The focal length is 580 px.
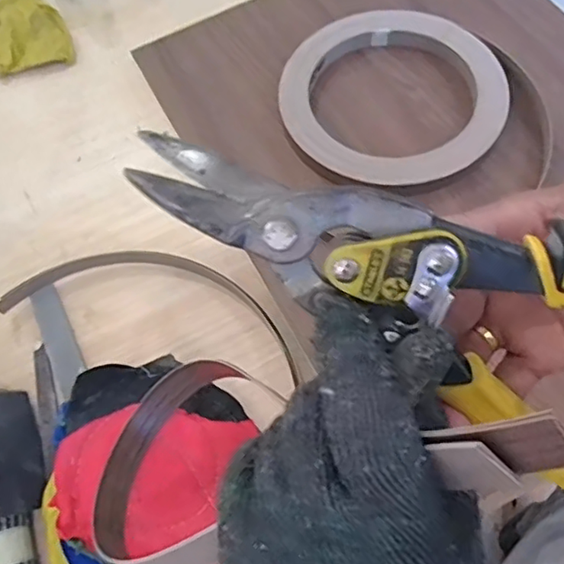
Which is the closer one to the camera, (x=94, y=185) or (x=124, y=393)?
(x=124, y=393)

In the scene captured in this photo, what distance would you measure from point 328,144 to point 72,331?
1.032 ft

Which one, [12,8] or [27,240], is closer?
[27,240]

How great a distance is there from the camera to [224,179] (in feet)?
0.670

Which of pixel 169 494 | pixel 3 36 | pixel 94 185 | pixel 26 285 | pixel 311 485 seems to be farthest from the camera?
pixel 3 36

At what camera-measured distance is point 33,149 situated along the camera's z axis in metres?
0.671

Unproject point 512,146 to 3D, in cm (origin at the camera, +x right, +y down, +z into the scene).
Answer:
(24.0, -14.1, 60.3)

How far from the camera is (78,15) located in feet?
2.477

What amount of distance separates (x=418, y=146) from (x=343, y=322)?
18.05 inches

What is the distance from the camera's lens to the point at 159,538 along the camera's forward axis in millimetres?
444

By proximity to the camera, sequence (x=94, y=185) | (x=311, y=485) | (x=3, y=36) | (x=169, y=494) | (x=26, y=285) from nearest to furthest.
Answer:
(x=311, y=485) < (x=169, y=494) < (x=26, y=285) < (x=94, y=185) < (x=3, y=36)

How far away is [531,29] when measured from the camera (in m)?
0.656

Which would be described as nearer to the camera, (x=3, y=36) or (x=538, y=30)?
(x=538, y=30)

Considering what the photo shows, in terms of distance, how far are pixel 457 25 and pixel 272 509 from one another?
2.022ft

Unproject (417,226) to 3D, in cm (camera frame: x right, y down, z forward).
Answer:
(4.5, -1.9, 19.4)

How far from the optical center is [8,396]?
0.514 m

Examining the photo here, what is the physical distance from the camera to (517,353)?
25.0 centimetres

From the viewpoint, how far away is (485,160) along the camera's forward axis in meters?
0.582

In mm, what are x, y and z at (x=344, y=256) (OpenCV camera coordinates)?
(21, -9, 197)

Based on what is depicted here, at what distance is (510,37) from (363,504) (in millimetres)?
629

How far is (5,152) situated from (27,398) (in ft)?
0.994

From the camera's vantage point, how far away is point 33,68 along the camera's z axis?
718 mm

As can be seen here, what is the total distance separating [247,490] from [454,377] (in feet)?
0.282
